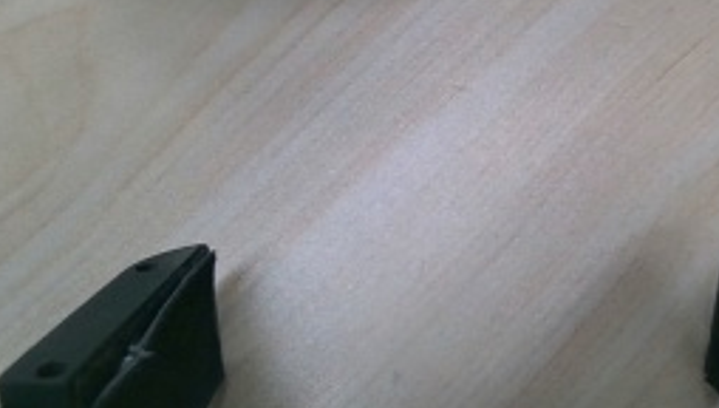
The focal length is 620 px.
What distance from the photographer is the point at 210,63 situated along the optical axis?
4.70 inches

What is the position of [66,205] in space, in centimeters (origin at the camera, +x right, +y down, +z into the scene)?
(-5.1, 0.0, 11.2)

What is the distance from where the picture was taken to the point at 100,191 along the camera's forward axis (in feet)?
0.370

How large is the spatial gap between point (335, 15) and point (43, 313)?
0.075 meters

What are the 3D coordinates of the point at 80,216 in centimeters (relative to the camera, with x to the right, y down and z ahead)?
(-4.9, 0.2, 11.2)

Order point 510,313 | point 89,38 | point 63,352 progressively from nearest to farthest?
1. point 63,352
2. point 510,313
3. point 89,38

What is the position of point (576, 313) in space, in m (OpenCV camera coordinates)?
(0.037, 0.019, 0.101)

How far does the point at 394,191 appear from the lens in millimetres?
110

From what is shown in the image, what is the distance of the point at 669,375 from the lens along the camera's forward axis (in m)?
0.097

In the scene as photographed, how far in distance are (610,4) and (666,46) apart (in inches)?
0.54

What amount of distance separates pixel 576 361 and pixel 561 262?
17 millimetres

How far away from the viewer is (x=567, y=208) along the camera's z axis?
10.7 cm

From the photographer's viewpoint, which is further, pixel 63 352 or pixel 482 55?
pixel 482 55

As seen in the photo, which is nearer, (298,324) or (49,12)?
(298,324)

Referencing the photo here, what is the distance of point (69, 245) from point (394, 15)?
0.072 metres

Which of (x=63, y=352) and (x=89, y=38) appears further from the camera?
(x=89, y=38)

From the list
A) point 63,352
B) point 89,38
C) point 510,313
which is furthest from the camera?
point 89,38

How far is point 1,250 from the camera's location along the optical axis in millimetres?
110

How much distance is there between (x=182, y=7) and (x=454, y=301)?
0.077 metres

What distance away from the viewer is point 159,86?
0.388ft

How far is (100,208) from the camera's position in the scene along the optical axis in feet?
0.367

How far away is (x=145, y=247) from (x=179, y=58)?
0.121ft

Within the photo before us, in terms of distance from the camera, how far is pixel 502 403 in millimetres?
98
